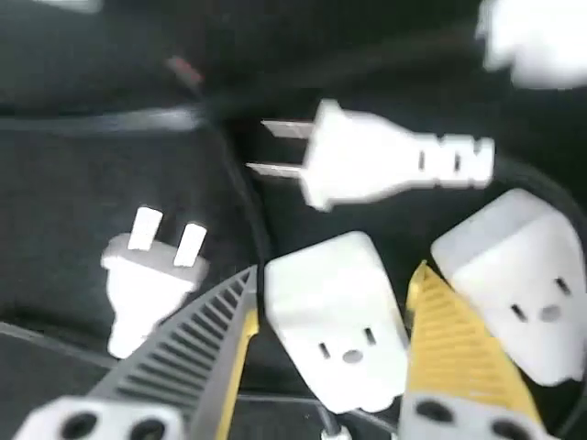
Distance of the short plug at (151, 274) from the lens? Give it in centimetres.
I'd estimate 11.0 cm.

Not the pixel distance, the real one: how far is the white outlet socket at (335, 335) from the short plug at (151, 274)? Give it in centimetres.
roughly 5.0 cm

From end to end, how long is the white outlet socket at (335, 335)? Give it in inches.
close to 2.0 in

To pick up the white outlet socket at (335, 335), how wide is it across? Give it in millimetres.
Just about 31 mm.

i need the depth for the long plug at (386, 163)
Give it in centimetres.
Estimated at 9.4 cm.

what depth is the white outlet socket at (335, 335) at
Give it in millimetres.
The camera is 106 mm from the white outlet socket at (335, 335).

